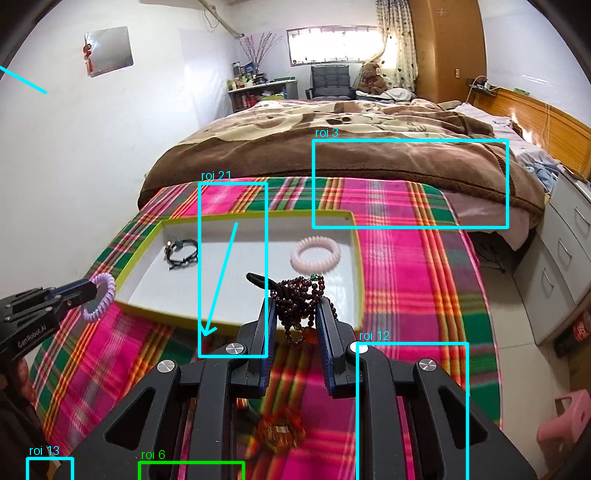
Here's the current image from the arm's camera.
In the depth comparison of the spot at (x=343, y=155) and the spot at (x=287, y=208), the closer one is the spot at (x=287, y=208).
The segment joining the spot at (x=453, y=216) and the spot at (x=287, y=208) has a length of 255 mm.
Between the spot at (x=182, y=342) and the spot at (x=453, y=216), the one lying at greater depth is the spot at (x=453, y=216).
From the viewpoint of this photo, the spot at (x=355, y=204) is 321 mm away.
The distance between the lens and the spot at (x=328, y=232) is 271 mm.
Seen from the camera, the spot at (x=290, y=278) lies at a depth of 234 mm.
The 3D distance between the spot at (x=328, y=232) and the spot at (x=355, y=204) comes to 84 mm.
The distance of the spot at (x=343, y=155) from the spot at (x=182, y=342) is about 653 mm.
